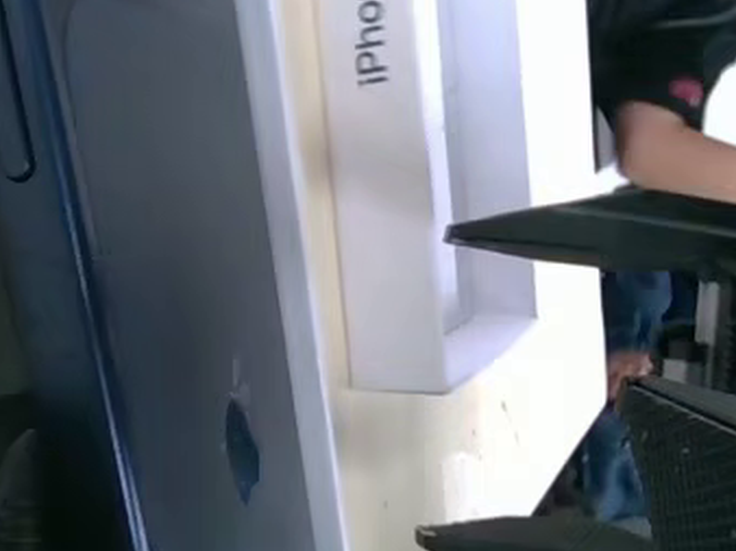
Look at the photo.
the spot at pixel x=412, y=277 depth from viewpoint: 23 cm
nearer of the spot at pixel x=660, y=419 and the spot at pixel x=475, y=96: The spot at pixel x=660, y=419
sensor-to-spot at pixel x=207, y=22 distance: 13 cm
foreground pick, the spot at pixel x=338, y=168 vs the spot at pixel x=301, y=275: The spot at pixel x=301, y=275
